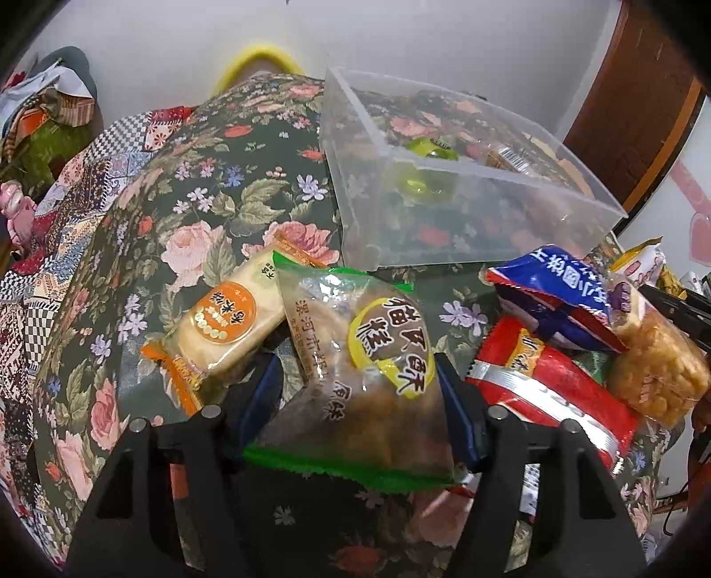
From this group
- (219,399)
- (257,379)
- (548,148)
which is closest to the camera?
(257,379)

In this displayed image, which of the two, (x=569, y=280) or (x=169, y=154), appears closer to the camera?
(x=569, y=280)

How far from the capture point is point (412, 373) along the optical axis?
0.08m

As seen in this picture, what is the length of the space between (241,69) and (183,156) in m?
1.14

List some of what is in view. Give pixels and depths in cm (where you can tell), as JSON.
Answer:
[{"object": "red pack", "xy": [560, 396], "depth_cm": 8.9}, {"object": "clear plastic bin", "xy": [489, 222]}, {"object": "orange-labelled rice cracker pack", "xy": [222, 329], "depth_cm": 10.6}, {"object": "blue bag", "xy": [560, 294], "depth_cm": 11.3}, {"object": "green-edged cake pack", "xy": [365, 365], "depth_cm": 8.4}, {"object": "golden puffed snack", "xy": [658, 374]}]

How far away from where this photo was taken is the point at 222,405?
0.07m

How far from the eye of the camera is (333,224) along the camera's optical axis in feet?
0.57

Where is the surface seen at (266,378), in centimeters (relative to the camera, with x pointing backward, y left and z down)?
(-8.8, 3.2, 3.2)

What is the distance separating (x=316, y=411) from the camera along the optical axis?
7.7 centimetres

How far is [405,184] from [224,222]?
12.1cm

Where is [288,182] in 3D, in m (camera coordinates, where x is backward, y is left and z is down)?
(-0.185, 0.050, -0.077)

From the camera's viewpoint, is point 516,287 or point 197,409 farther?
point 516,287

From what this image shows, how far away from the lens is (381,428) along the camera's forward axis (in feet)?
0.25

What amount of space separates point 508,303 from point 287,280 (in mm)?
111

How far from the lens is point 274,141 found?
0.21m

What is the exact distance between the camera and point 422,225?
12.2 centimetres

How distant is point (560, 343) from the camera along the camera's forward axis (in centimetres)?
11.7

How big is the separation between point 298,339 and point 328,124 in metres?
0.16
